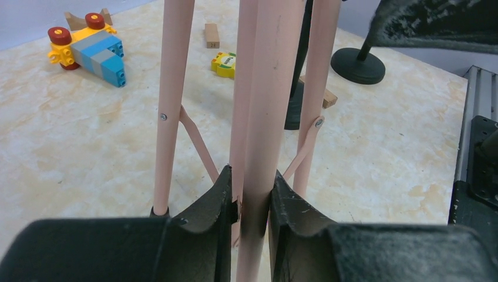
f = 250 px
If paper is unrolled rightward across the image from beyond both, which of the blue-and-yellow block toy car located at x=88, y=49 or the pink pole located at x=319, y=57 vanishes under it second?
The pink pole.

Tap the blue-and-yellow block toy car located at x=88, y=49 on its side nearest the pink pole located at x=319, y=57. Does it scoot left or right as the camera sees it?
Left.

Does the pink pole located at x=319, y=57 fall short of being as far from the camera as the blue-and-yellow block toy car located at x=88, y=49?
Yes.

If the camera fired its flash, would the blue-and-yellow block toy car located at x=88, y=49 catch more of that light than the pink pole located at x=319, y=57?
No.

